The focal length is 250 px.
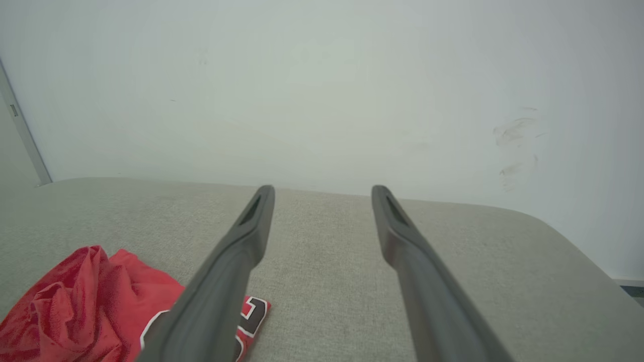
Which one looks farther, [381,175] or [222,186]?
[381,175]

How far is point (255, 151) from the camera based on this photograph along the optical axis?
0.669m

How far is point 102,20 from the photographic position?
622mm

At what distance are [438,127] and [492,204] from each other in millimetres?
246

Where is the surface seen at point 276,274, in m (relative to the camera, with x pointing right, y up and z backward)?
(-0.051, -0.113, -0.289)

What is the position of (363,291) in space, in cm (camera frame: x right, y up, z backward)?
(4.6, -12.4, -26.8)

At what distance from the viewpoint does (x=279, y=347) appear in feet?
0.705

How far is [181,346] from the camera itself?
0.050 m

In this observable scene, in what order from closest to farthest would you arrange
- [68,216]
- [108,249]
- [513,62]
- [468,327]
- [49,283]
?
[468,327], [49,283], [108,249], [68,216], [513,62]

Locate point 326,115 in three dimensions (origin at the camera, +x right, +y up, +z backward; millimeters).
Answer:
(14, 153, -605)

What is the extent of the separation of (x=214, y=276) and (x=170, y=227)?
373 millimetres

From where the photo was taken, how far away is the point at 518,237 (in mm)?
371

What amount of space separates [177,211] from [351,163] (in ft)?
1.317

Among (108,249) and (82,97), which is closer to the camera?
(108,249)

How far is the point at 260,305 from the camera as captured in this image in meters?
0.235

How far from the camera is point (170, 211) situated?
42.0cm

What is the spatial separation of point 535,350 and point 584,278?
0.165 m

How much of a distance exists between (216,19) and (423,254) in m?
0.696

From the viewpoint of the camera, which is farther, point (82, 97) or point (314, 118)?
point (82, 97)

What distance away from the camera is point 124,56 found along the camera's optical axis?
64.7 cm

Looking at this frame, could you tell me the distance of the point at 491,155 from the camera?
0.571 m

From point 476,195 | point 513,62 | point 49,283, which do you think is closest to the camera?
point 49,283

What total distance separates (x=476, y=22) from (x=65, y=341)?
736 mm
